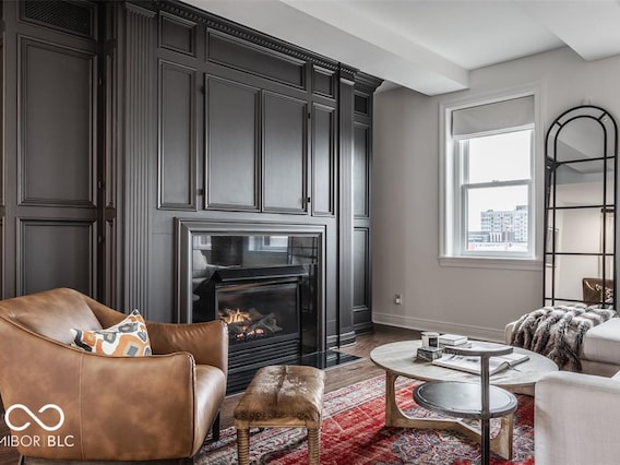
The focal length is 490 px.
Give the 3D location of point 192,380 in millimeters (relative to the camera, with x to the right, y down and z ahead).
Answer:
(-425, 536, 1780)

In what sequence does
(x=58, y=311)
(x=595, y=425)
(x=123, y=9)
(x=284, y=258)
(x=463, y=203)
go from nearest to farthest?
(x=595, y=425)
(x=58, y=311)
(x=123, y=9)
(x=284, y=258)
(x=463, y=203)

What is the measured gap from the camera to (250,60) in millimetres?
3766

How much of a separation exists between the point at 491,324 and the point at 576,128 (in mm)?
1954

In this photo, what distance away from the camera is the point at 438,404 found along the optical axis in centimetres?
190

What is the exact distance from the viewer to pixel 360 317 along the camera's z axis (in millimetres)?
5175

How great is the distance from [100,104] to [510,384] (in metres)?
2.87

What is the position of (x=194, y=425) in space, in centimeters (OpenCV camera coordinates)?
(-42, 70, 179)

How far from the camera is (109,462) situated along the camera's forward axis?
1.80m

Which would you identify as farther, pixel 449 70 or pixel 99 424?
pixel 449 70

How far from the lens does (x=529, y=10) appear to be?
3.19 m

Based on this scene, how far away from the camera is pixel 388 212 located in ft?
18.3

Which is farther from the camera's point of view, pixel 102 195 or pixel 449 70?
pixel 449 70

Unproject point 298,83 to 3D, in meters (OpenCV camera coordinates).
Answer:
(-0.10, -1.26, 4.13)

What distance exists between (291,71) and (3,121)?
7.01 ft

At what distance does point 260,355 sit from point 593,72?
3.66 metres

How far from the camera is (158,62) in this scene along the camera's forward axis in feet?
10.6

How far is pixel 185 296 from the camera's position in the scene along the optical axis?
335 centimetres

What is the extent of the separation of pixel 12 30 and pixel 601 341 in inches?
154

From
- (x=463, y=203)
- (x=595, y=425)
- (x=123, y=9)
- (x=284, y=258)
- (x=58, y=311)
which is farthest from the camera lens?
(x=463, y=203)

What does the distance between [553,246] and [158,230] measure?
3.30 metres

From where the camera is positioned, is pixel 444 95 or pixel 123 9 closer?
pixel 123 9

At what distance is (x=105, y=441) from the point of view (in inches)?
69.5
